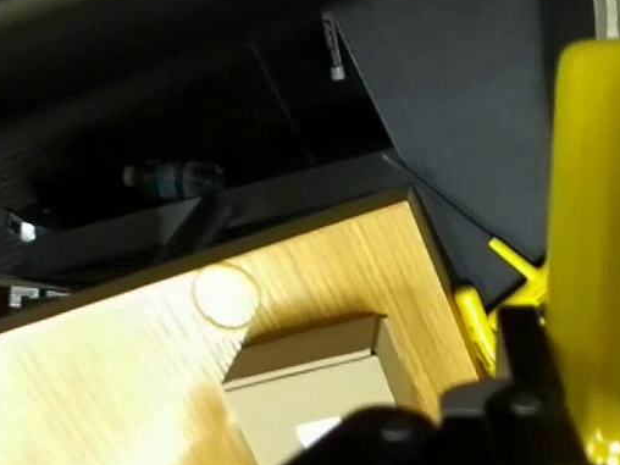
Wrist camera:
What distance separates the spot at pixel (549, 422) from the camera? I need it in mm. 119 mm
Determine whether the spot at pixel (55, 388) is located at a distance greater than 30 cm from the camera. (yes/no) yes
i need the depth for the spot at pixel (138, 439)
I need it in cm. 55.5 cm
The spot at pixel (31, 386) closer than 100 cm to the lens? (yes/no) yes
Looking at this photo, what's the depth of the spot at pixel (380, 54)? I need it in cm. 46.4 cm
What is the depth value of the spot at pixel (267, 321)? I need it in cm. 50.7 cm
